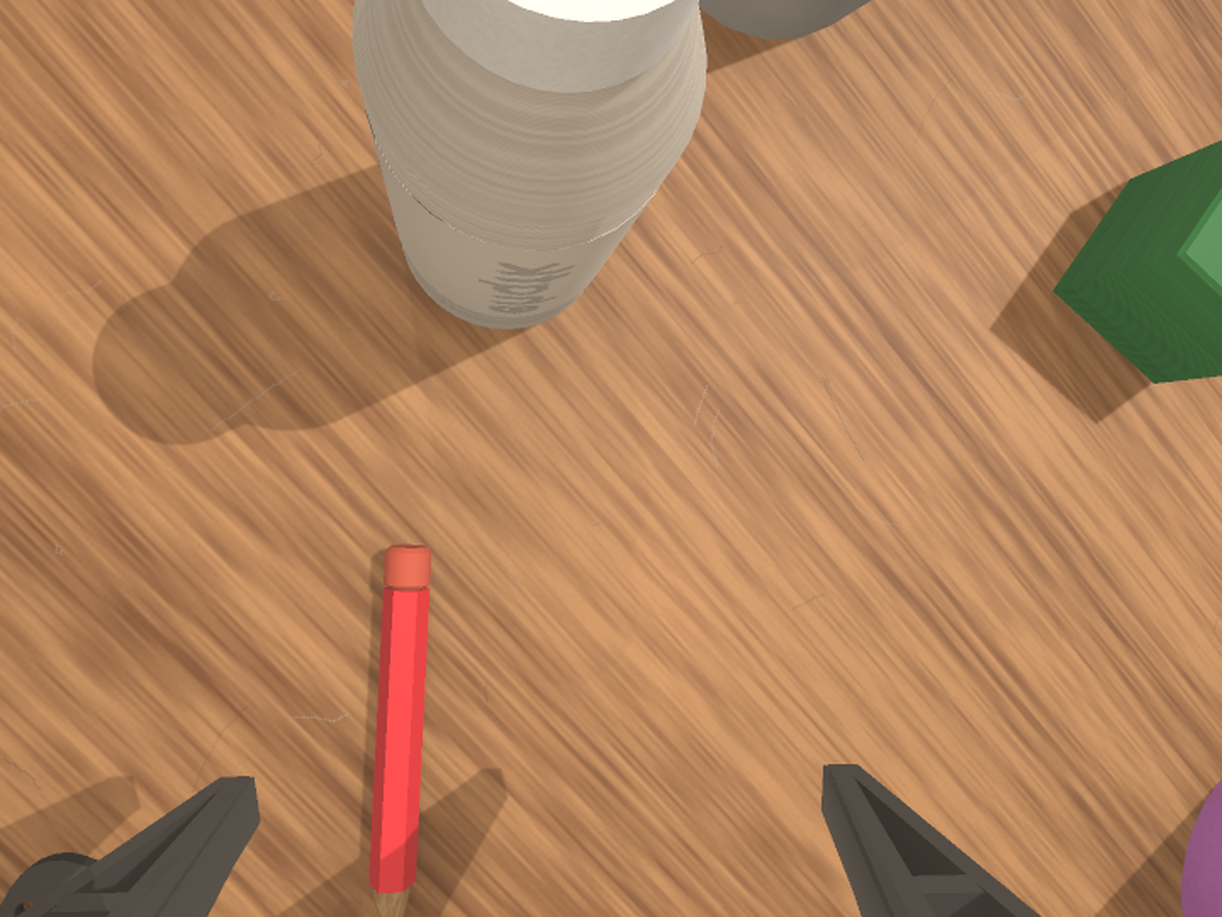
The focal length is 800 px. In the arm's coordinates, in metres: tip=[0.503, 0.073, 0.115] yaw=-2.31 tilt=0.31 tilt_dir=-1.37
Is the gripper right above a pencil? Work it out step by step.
Pencil: pixel (399, 727)
Going straight down, the gripper lands at: (508, 664)
Offset right in the picture ≈ -0.023 m
Offset up in the picture ≈ -0.009 m
Picture right, in the arm's axes = (cos(yaw), sin(yaw)) = (cos(-2.31), sin(-2.31)) = (-0.674, -0.739)
Picture up, in the arm's axes = (-sin(yaw), cos(yaw)) = (0.739, -0.674)
Move = offset right * picture right + offset up * picture up = -0.023 * (-0.674, -0.739) + (-0.009) * (0.739, -0.674) = (0.009, 0.023) m
New position = tip + move = (0.503, 0.073) + (0.009, 0.023) = (0.512, 0.096) m
Distance to move = sqrt(0.009^2 + 0.023^2) = 0.025 m
Lined up (within 0.02 m)? 0.025 >= 0.02, so no
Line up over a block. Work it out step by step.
Block: pixel (1158, 270)
Going straight down, the gripper lands at: (508, 664)
Offset right in the picture ≈ 0.139 m
Offset up in the picture ≈ 0.082 m
Picture right, in the arm's axes = (cos(yaw), sin(yaw)) = (cos(-2.31), sin(-2.31)) = (-0.674, -0.739)
Picture up, in the arm's axes = (-sin(yaw), cos(yaw)) = (0.739, -0.674)
Move = offset right * picture right + offset up * picture up = 0.139 * (-0.674, -0.739) + 0.082 * (0.739, -0.674) = (-0.033, -0.158) m
New position = tip + move = (0.503, 0.073) + (-0.033, -0.158) = (0.470, -0.085) m
Distance to move = sqrt((-0.033)^2 + (-0.158)^2) = 0.161 m
Lined up before moving (within 0.02 m)? 0.161 >= 0.02, so no
